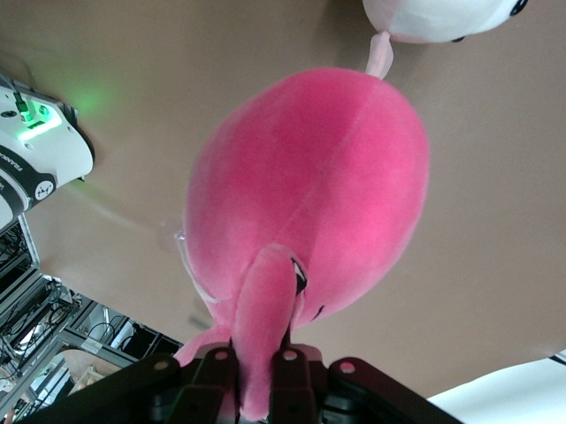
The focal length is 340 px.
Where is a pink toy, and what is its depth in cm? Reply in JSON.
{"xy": [307, 189], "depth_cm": 15.6}
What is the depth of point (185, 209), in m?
0.181
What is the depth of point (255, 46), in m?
0.436
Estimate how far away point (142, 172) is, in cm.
67.1
